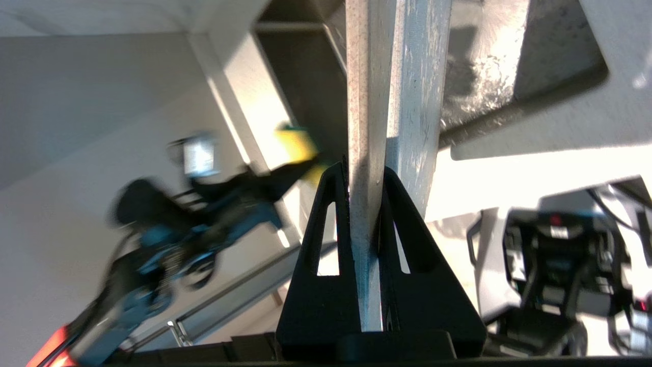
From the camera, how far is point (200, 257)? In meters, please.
0.377 meters.

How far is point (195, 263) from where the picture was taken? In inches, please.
15.0 inches.

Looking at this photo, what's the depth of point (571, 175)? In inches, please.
15.1 inches.

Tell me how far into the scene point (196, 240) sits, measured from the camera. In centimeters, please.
37.1 centimeters.

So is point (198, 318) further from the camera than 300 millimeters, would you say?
Yes.

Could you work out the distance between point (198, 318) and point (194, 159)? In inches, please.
18.6 inches.

